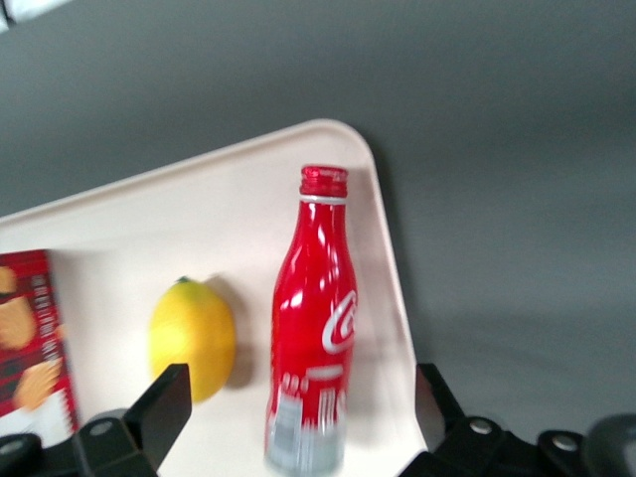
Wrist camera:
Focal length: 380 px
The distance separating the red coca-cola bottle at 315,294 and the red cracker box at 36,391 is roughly 25 cm.
